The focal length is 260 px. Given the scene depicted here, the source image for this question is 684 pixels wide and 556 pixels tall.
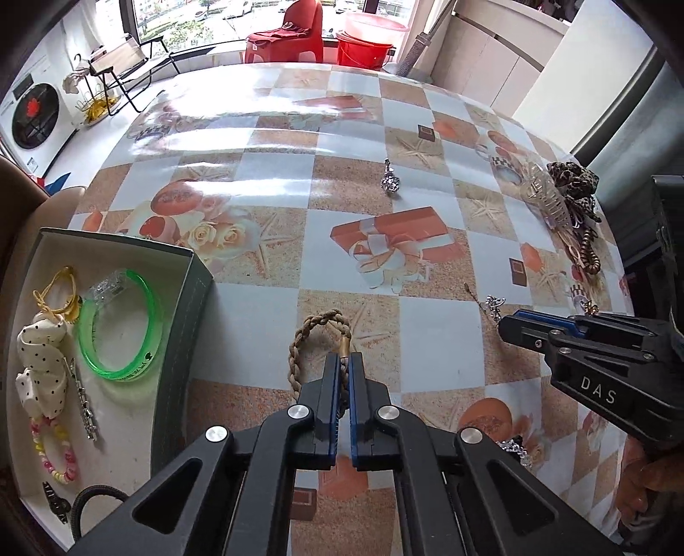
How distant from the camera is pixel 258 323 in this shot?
15.7cm

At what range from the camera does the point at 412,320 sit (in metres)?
0.172

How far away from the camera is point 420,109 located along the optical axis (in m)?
0.263

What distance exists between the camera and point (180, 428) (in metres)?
0.124

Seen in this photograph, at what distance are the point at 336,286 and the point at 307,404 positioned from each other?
97mm

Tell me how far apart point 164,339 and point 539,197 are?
0.375 meters

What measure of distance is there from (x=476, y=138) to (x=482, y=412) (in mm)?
309

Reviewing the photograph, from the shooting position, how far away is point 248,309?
0.159m

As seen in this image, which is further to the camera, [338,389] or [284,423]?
[338,389]

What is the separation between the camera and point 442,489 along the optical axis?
4.5 centimetres

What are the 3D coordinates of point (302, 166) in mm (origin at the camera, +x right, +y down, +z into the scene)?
(-36, -108, 206)

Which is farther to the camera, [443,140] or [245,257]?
[443,140]

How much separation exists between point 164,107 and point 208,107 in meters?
0.081

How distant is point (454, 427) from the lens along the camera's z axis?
5.89 inches

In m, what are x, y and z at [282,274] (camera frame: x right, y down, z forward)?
(-0.041, -0.012, 0.170)

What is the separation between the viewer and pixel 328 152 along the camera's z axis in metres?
0.215

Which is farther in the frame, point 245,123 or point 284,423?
point 245,123

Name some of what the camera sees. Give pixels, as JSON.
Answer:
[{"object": "red plastic chair", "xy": [305, 16]}, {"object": "red bucket", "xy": [367, 43]}]
